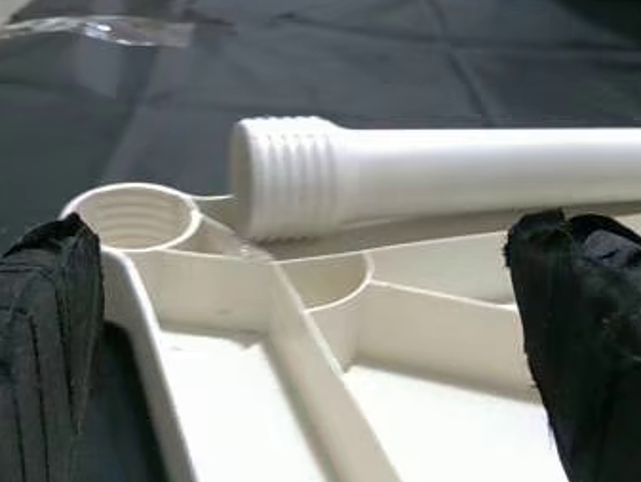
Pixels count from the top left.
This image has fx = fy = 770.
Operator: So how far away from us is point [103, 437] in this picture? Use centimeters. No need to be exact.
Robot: approximately 24 cm
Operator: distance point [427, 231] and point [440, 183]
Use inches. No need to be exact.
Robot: approximately 1 in
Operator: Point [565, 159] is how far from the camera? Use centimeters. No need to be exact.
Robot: approximately 29 cm
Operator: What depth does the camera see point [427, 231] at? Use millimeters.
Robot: approximately 287 mm
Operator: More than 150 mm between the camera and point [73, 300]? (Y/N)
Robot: N
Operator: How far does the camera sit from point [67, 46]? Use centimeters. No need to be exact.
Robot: approximately 56 cm
